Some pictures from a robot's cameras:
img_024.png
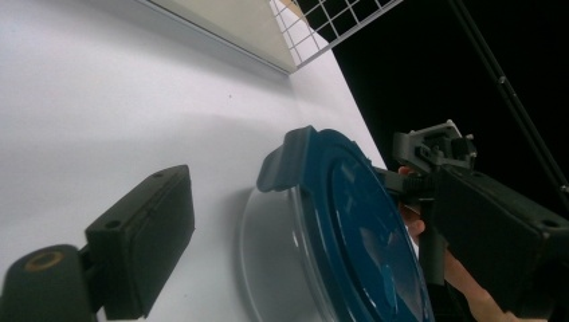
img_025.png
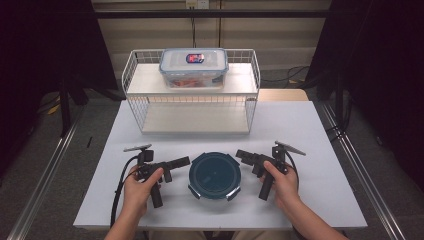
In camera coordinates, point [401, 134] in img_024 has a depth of 23.9 centimetres.
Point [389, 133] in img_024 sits 119.8 centimetres from the camera.
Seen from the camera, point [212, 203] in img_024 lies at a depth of 17.2 centimetres.
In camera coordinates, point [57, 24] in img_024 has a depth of 13.9 centimetres.
